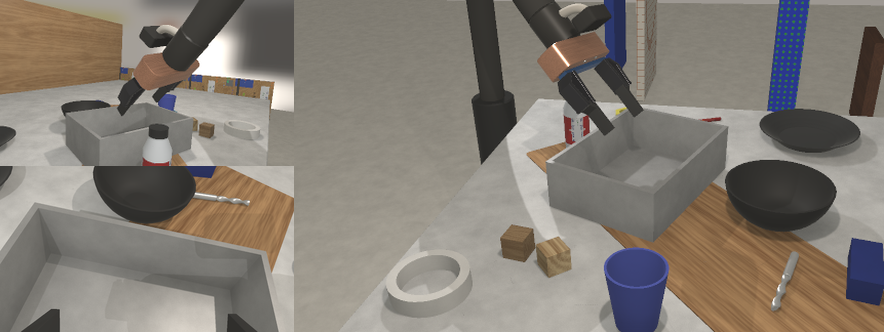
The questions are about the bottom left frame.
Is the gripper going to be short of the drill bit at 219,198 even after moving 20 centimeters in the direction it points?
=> yes
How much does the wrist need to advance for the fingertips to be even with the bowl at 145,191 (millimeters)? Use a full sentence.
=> The gripper's remaining advance to be level with the bowl at 145,191 is 257 millimeters.
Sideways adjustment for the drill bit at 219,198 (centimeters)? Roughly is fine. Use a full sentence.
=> Seen from the wrist camera, the drill bit at 219,198 is offset from the fingertips by 13 centimeters to the right.
